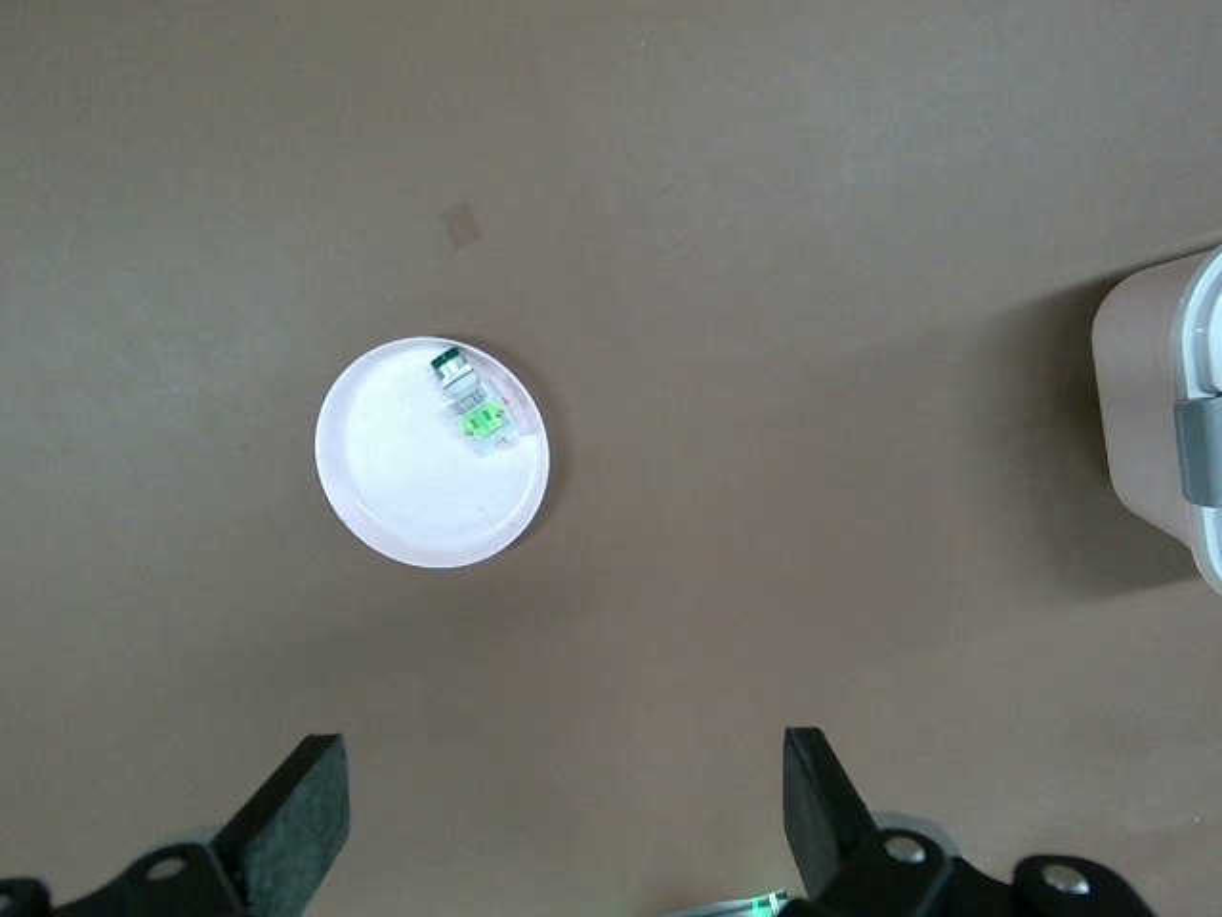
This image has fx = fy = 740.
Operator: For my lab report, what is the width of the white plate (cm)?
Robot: ~18.6 centimetres.
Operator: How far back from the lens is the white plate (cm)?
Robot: ~60.5 centimetres.
